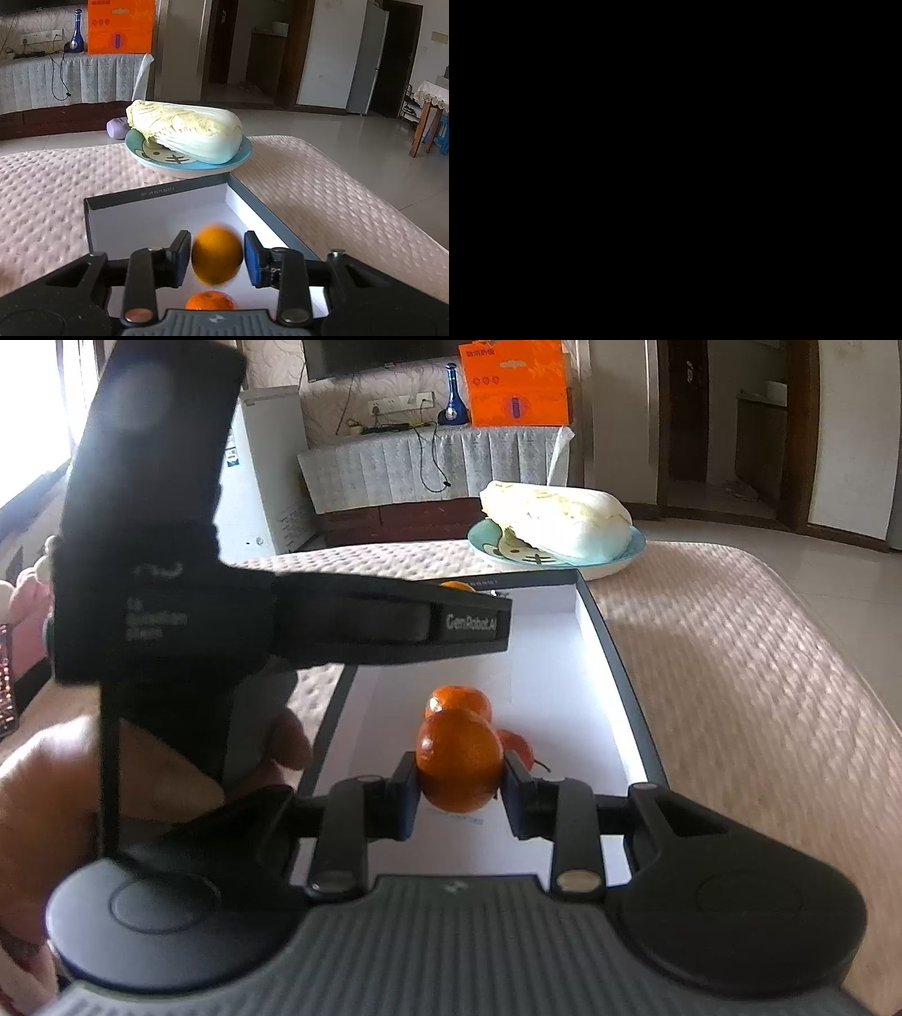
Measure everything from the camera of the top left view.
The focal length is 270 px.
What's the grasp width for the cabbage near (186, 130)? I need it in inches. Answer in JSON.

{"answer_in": 3.0}

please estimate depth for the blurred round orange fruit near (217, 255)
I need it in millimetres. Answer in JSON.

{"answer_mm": 128}

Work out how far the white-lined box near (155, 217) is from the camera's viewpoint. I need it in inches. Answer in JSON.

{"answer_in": 11.2}

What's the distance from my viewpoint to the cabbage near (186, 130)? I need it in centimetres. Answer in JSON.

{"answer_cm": 38.2}

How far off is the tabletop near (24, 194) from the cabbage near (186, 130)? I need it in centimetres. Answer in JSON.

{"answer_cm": 25.6}

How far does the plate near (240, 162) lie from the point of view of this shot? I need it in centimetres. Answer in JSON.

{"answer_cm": 37.6}

